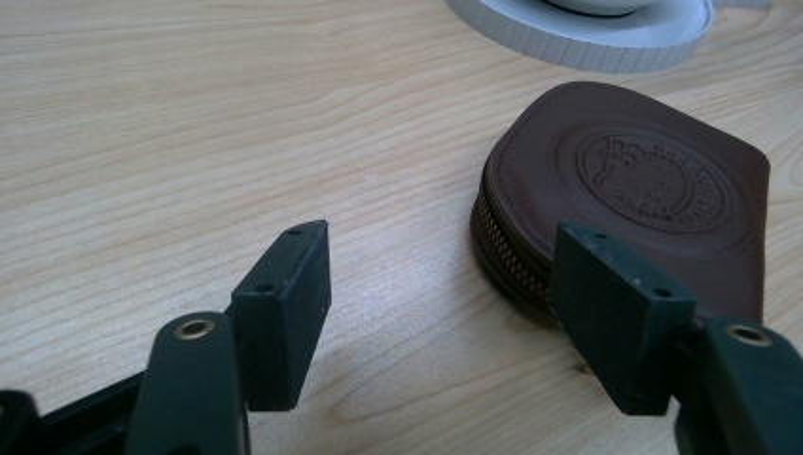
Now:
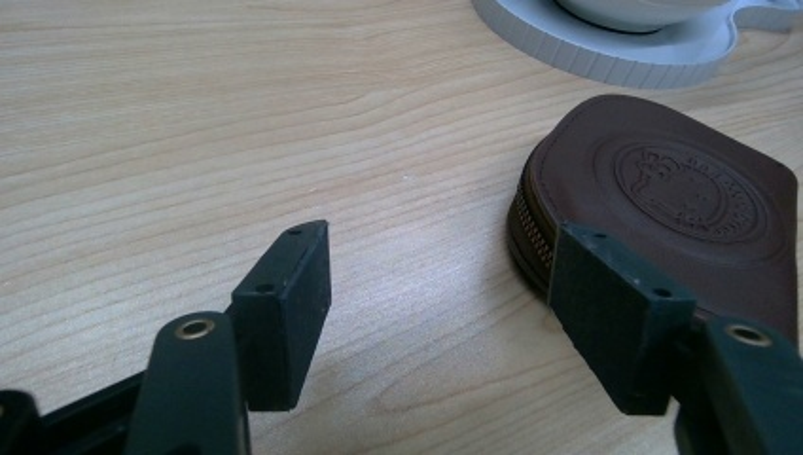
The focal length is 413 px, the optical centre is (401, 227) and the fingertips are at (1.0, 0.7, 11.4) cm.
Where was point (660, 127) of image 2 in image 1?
[628, 114]
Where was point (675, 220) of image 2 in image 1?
[637, 211]
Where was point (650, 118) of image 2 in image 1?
[618, 104]
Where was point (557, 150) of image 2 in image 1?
[518, 142]
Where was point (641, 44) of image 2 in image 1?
[614, 27]
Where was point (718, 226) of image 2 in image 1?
[683, 215]
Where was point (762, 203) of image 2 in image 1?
[729, 189]
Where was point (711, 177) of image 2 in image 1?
[678, 163]
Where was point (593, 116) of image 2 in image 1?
[559, 105]
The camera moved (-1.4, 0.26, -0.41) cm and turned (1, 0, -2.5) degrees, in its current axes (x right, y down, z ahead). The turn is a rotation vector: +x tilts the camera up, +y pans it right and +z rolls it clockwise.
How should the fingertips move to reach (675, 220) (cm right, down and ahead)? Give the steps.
Match in image 1: (637, 211)
Lens distortion: small
With the camera's turn undone = (637, 211) rotated by (-1, 0, 2.5) degrees = (637, 229)
Shift in x = 637 − 675 = -38 px
Pixels from centre = 637 − 401 = 236 px
Depth = (focal length × move right − pixels from centre × move ahead) ÷ shift = (413 × (-1.4) − 236 × (-0.41)) ÷ (-38) = (-578.2 − (-96.76)) ÷ (-38) = -481.44 ÷ (-38) = 12.7 cm
Right of the camera = (x − centre x) × depth ÷ focal length = (675 − 401) × 12.7 ÷ 413 = 8.4 cm
Down from the camera = (y − centre y) × depth ÷ focal length = (220 − 227) × 12.7 ÷ 413 = -0.2 cm
From the fingertips = (right, down, depth) − fingertips = (8.4, -0.2, 12.7) − (1.0, 0.7, 11.4) = (7.4, -0.9, 1.3) cm
Between the fingers? no
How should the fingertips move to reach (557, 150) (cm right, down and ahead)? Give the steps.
Match in image 1: (518, 142)
Lens distortion: small
With the camera's turn undone = (518, 142) rotated by (-1, 0, 2.5) degrees = (521, 155)
Shift in x = 521 − 557 = -36 px
Pixels from centre = 521 − 401 = 120 px
Depth = (focal length × move right − pixels from centre × move ahead) ÷ shift = (413 × (-1.4) − 120 × (-0.41)) ÷ (-36) = (-578.2 − (-49.2)) ÷ (-36) = -529 ÷ (-36) = 14.7 cm
Right of the camera = (x − centre x) × depth ÷ focal length = (557 − 401) × 14.7 ÷ 413 = 5.6 cm
Down from the camera = (y − centre y) × depth ÷ focal length = (150 − 227) × 14.7 ÷ 413 = -2.7 cm
From the fingertips = (right, down, depth) − fingertips = (5.6, -2.7, 14.7) − (1.0, 0.7, 11.4) = (4.6, -3.4, 3.3) cm
Between the fingers? no
